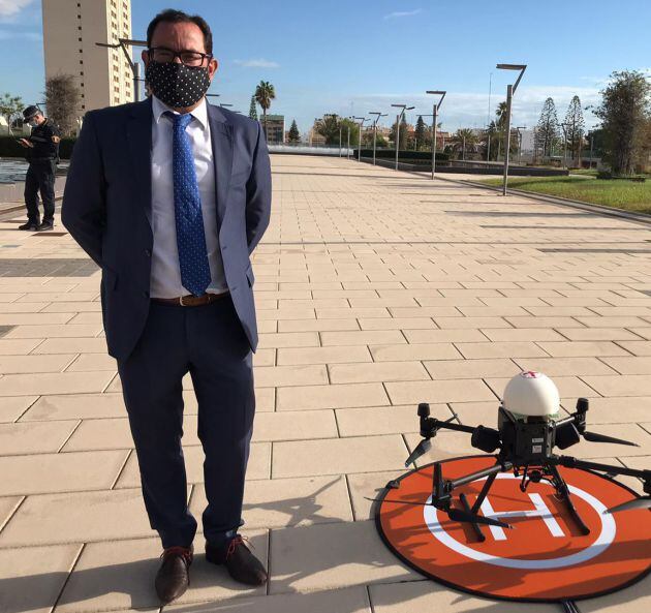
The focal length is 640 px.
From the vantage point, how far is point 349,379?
4480mm

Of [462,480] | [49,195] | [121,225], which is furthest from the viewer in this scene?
[49,195]

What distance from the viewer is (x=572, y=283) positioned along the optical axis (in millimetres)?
7781

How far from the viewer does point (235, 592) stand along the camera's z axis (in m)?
2.30

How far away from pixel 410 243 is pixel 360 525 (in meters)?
8.47

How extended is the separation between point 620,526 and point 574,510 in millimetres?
200

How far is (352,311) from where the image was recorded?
633cm

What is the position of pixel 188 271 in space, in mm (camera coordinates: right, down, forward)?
(-452, -116, 2111)

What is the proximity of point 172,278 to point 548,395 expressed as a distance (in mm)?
1416

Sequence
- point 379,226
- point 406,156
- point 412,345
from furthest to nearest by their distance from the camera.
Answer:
point 406,156 > point 379,226 > point 412,345

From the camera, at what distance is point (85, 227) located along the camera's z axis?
2.16 m

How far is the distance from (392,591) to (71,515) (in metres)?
1.43

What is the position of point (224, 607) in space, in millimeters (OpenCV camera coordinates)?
(-350, 1045, 2223)

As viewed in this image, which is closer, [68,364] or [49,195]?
[68,364]

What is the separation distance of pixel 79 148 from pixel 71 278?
6046 mm

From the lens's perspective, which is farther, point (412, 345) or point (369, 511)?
point (412, 345)

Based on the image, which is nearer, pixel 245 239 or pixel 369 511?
pixel 245 239

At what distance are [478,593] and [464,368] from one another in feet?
8.32

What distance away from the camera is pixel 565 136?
257 ft

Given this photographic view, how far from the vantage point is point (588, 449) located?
3369mm

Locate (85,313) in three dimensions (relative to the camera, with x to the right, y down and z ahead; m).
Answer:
(-2.32, 0.07, 6.17)

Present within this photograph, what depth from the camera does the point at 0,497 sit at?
2.92m

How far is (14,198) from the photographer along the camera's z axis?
51.6 ft
